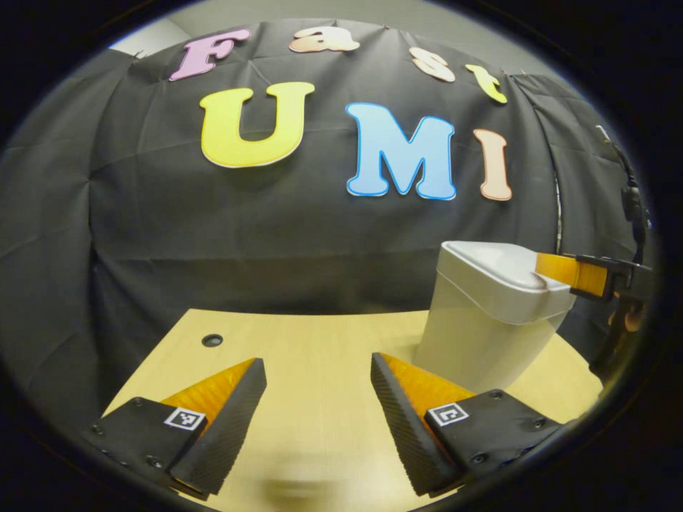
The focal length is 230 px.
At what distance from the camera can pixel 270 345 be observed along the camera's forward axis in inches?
19.27

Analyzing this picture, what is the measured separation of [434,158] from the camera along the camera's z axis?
0.63 m

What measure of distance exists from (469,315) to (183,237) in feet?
2.38

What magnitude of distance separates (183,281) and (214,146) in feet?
1.61

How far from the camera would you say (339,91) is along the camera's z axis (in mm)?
522

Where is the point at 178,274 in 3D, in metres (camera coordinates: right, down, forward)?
(-0.511, 0.064, 0.585)

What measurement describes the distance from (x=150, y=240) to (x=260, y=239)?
0.38 m

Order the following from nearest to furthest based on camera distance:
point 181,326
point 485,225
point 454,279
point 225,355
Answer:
point 454,279
point 225,355
point 181,326
point 485,225

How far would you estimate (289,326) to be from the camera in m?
0.58

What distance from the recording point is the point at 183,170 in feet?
1.65

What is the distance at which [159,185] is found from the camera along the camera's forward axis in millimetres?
494

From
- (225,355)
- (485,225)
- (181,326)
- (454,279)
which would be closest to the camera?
(454,279)

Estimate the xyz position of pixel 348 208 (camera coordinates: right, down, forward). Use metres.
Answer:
(0.021, -0.150, 0.625)

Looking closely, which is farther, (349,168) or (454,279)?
(349,168)

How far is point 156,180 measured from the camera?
1.597 ft

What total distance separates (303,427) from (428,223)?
0.69m

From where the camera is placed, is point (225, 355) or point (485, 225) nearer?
point (225, 355)

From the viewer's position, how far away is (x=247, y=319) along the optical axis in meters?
0.59

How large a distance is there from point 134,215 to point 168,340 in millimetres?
471

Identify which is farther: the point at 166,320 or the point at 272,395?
the point at 166,320

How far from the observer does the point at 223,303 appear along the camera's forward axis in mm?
639

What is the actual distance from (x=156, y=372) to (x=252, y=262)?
1.424 ft

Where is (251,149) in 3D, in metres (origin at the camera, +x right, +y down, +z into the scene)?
(-0.236, -0.337, 0.528)
